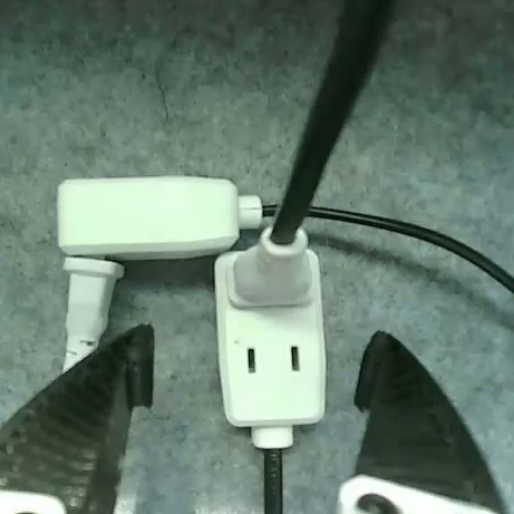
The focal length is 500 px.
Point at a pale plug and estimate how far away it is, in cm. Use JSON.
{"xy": [273, 271], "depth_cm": 11.5}
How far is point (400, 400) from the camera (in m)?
0.102
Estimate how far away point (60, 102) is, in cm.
16.2
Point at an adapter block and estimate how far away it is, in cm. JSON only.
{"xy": [145, 215], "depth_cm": 12.8}
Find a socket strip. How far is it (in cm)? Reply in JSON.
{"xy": [273, 397], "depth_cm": 13.6}
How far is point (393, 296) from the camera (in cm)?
15.4
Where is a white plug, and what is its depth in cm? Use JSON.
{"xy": [91, 297], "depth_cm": 13.2}
